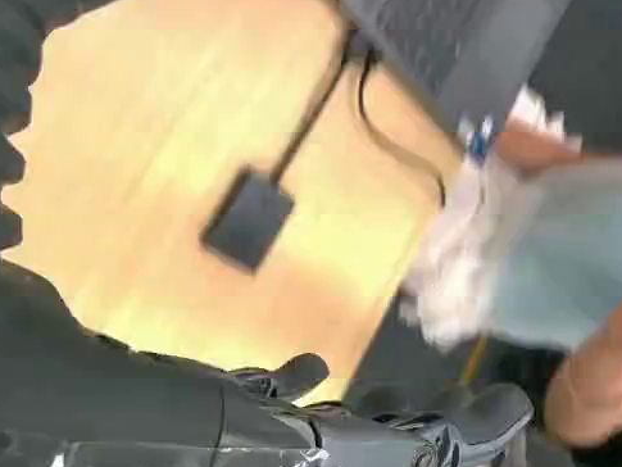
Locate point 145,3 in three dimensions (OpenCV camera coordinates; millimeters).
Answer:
(-102, -144, 373)

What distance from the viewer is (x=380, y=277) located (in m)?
0.551

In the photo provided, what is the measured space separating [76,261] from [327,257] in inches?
8.12

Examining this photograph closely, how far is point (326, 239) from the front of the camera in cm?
50.1

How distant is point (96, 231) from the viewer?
0.389 meters

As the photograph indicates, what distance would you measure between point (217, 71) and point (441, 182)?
26.9 centimetres

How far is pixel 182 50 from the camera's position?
0.391m

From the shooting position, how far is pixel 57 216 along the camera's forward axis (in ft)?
1.225

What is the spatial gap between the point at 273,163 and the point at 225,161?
42 millimetres

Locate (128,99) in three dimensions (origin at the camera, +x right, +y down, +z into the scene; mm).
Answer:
(-114, -85, 379)

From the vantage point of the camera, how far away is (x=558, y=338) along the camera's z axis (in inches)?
31.48

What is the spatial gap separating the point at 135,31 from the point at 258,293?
0.213 m

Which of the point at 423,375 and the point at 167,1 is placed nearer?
the point at 167,1

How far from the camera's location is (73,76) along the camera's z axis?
359 millimetres

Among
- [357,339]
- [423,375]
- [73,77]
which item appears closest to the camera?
[73,77]

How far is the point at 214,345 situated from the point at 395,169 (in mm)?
230

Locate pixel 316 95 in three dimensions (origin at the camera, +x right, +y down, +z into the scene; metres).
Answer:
(0.006, -0.112, 0.461)

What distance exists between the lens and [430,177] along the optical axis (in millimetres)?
565

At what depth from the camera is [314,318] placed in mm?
514

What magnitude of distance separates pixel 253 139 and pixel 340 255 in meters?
0.140

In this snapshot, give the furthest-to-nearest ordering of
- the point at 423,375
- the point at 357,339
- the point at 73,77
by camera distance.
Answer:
the point at 423,375, the point at 357,339, the point at 73,77

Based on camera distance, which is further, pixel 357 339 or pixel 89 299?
pixel 357 339

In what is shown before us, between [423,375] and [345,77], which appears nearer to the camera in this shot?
[345,77]
